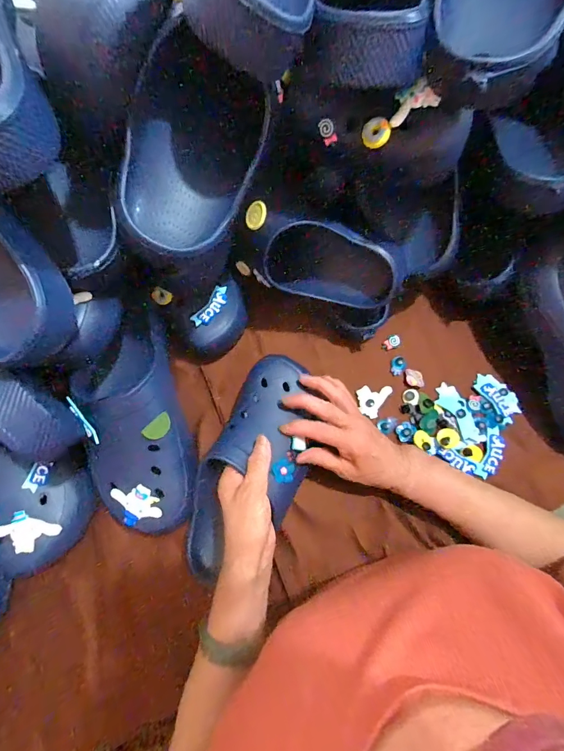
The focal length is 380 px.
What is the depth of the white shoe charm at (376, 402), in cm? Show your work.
Endpoints: (355, 391), (393, 391)
Physical size ~ 4.7 cm
Apparent size = 393 - 355 = 38 px
Distance from the camera = focal length * physical size / apparent size = 380 * 4.7 / 38 = 47.0 cm
